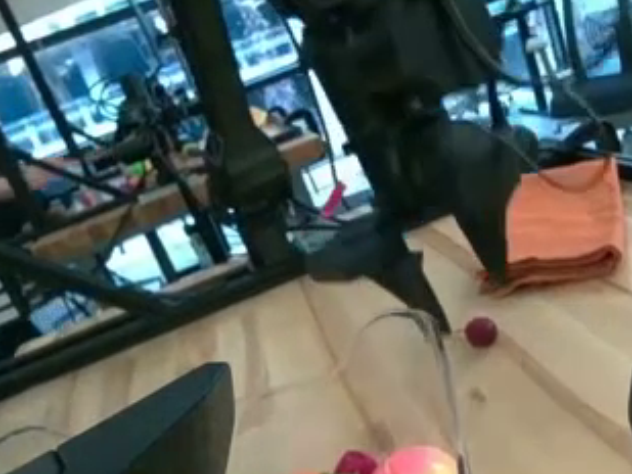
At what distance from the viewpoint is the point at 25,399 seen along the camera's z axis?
0.726m

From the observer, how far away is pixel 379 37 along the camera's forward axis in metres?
0.360

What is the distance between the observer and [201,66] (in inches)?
25.88

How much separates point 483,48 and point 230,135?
1.252 feet

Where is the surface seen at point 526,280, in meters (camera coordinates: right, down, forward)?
(0.171, 0.036, 0.524)

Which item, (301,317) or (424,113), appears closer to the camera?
(424,113)

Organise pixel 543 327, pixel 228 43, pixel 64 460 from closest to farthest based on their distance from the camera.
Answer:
pixel 64 460 → pixel 543 327 → pixel 228 43

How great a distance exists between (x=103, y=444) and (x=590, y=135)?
0.795 meters

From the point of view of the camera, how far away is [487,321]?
47.7 centimetres

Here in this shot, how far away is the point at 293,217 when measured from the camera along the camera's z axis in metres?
0.798

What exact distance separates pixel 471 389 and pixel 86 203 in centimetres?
165.7

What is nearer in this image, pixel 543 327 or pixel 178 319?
pixel 543 327

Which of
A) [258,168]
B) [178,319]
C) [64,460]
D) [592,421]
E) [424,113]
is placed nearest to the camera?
[64,460]

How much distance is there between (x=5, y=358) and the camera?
81.0cm

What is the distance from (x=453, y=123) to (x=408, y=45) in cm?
7.6

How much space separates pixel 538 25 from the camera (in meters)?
3.676

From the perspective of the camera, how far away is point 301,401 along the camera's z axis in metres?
0.496

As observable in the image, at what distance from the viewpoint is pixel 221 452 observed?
0.097m

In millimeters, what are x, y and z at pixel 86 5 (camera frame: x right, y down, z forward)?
(-1307, -1336, 4087)

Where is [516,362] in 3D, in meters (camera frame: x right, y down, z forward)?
(0.136, 0.085, 0.434)

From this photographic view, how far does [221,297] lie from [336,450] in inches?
14.62

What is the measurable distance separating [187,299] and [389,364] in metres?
0.331

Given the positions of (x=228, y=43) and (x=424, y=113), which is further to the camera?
(x=228, y=43)
